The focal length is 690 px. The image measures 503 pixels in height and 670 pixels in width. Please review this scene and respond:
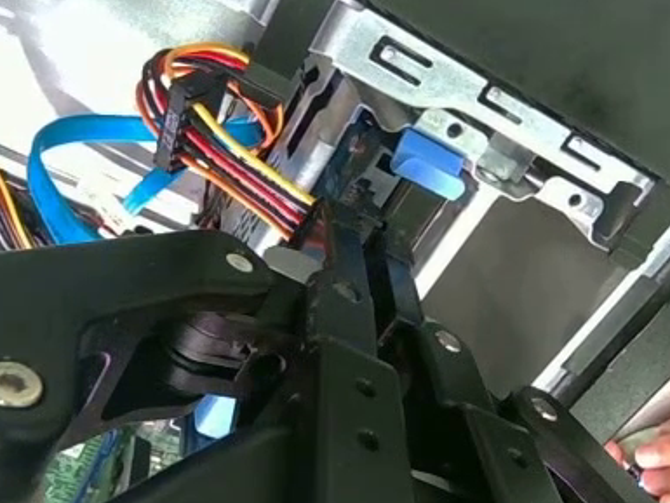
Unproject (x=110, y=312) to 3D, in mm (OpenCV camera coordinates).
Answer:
(-29, 8, 87)

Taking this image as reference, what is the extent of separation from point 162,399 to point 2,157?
241mm

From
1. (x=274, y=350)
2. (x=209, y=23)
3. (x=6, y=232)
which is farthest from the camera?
(x=209, y=23)

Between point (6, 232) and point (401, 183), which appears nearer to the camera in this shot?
point (401, 183)

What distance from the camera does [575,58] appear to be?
136 millimetres

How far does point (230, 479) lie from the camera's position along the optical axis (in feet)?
0.255

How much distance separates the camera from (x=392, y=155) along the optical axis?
16.1cm

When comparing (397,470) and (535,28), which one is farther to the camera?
(535,28)

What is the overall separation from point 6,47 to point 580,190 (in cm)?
24.1

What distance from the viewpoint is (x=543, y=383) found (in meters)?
0.184

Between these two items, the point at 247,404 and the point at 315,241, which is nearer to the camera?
the point at 247,404

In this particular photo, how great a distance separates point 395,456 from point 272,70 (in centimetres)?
8.1

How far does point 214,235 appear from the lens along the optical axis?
116 millimetres

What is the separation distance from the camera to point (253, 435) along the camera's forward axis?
86mm

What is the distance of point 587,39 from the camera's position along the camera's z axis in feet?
0.442

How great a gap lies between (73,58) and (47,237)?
0.279 feet

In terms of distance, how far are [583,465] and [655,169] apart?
2.76 inches

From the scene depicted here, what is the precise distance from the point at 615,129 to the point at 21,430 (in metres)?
0.125

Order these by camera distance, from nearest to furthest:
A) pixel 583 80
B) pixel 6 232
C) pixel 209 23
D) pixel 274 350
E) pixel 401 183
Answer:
1. pixel 274 350
2. pixel 583 80
3. pixel 401 183
4. pixel 6 232
5. pixel 209 23

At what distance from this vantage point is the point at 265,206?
0.160m

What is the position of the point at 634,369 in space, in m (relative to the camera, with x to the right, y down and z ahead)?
(0.076, 0.030, 0.176)

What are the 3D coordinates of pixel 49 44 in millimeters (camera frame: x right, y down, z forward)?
(-120, -87, 289)

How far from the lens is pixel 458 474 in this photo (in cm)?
10.0
